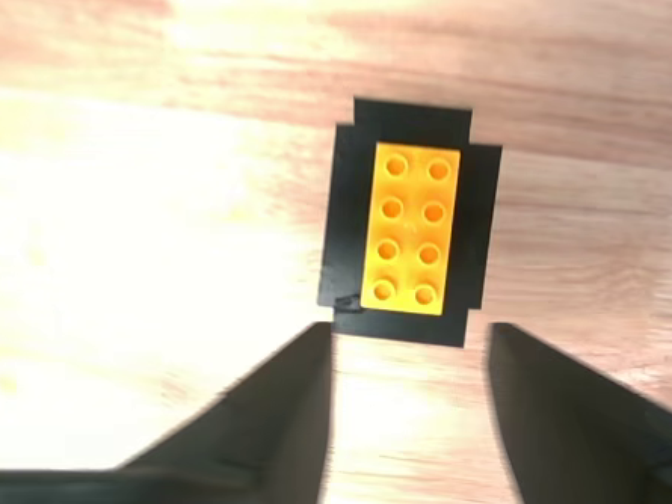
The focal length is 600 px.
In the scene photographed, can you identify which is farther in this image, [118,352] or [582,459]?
[118,352]

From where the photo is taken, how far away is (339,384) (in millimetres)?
269

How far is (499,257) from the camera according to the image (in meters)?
0.255

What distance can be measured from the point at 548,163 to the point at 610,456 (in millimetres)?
202

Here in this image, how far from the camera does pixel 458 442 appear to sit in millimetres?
268

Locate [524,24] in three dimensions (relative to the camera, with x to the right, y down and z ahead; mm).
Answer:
(78, -94, 241)

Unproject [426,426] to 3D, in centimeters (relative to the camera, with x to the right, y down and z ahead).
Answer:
(4.1, 7.9, 26.8)

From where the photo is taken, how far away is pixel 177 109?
0.258m

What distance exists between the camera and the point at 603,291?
25.3 cm

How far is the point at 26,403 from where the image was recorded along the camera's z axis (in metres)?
0.283

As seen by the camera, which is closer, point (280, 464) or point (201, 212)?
point (280, 464)

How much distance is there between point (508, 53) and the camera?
24.3 cm

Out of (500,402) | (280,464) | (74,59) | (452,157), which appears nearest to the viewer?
(280,464)

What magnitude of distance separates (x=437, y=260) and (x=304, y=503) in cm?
16.6

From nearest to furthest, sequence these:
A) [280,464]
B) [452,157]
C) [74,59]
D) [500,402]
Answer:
[280,464], [500,402], [452,157], [74,59]

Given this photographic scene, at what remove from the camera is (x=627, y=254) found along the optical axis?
0.820 ft

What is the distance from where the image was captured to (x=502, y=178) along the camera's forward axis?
250 millimetres

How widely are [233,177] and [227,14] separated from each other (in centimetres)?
6.8

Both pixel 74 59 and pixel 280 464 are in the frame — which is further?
pixel 74 59

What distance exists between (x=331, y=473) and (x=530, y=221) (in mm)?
145

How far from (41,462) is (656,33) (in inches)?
13.14

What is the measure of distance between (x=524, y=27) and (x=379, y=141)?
76 mm

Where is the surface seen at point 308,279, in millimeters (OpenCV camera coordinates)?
(-12, 12, 263)
